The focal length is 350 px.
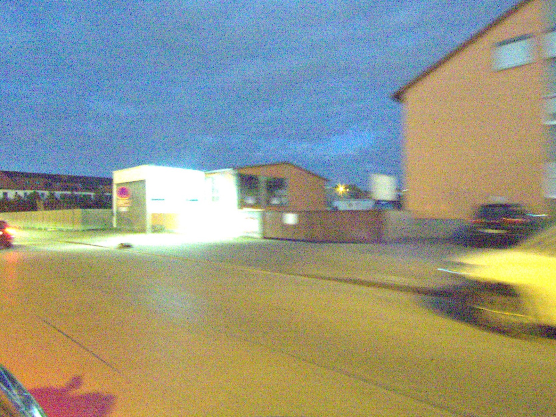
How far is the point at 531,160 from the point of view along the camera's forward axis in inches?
589

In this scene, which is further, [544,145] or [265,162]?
[265,162]

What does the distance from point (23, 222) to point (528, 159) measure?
55114 millimetres

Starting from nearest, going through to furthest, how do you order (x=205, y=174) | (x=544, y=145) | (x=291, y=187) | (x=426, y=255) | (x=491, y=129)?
(x=426, y=255)
(x=544, y=145)
(x=491, y=129)
(x=205, y=174)
(x=291, y=187)

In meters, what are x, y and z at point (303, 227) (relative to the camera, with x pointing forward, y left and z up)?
(18.35, -1.35, -0.99)

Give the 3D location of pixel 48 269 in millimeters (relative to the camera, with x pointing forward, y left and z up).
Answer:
(9578, 6283, -1630)

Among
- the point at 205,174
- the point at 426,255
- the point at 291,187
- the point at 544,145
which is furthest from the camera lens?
the point at 291,187

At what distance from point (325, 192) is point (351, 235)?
13.5m

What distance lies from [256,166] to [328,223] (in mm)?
8278

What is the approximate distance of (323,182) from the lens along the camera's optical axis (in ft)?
96.8

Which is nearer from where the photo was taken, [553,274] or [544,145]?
[553,274]

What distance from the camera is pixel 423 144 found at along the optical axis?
18142 mm

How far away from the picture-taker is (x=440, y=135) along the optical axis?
1752 centimetres

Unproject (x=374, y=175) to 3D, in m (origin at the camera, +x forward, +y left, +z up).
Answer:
(15.81, -4.40, 1.46)

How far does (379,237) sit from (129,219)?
24468 mm

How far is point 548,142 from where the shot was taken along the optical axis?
14.6m

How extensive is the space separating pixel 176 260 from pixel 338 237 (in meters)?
8.10

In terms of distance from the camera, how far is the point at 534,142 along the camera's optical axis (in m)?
14.9

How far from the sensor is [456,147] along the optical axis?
17069 millimetres

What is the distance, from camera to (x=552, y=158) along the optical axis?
14638 mm

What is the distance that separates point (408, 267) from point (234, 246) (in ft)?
27.1

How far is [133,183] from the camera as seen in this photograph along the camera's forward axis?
31.7m

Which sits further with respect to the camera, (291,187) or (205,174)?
(291,187)
